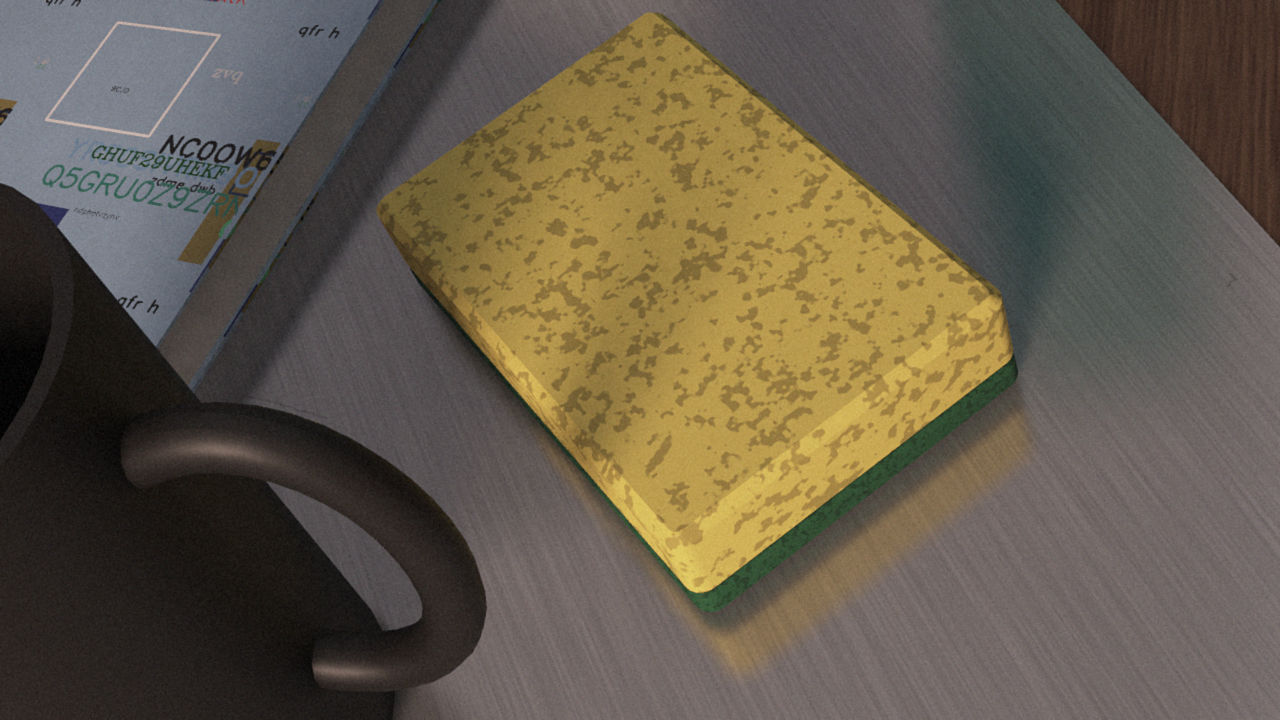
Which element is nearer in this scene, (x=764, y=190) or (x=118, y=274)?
(x=764, y=190)

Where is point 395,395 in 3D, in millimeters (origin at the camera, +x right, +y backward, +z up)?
(-50, -375, -7)

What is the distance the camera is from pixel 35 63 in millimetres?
447

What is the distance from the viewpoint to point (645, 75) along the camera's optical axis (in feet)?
1.221

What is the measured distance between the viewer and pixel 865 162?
376mm

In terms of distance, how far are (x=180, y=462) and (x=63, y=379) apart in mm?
19

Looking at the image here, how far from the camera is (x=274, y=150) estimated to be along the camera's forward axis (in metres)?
0.404

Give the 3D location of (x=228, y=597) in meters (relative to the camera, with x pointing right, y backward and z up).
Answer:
(-0.062, -0.279, -0.036)

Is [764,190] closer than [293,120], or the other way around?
[764,190]

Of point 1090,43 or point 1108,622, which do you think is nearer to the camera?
point 1108,622

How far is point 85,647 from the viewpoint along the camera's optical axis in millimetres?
256

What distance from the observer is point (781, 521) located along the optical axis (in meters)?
0.317

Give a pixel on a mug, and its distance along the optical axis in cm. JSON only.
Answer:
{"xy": [193, 553], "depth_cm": 27.0}

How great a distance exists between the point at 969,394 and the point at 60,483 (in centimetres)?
16.0

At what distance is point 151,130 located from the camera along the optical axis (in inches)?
16.53

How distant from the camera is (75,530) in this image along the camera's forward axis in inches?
9.74

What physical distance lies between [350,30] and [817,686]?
19.6 cm

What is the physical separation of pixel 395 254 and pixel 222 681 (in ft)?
0.452
